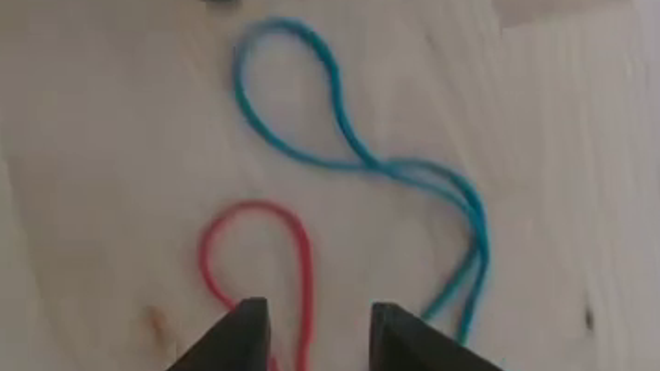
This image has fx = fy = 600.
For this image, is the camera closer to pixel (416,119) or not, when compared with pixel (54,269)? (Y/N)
N

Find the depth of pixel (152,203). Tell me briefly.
0.148 m.

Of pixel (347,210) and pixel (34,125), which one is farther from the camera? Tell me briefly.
The more distant is pixel (347,210).

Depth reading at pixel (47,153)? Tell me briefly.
I'd say 0.140 m.

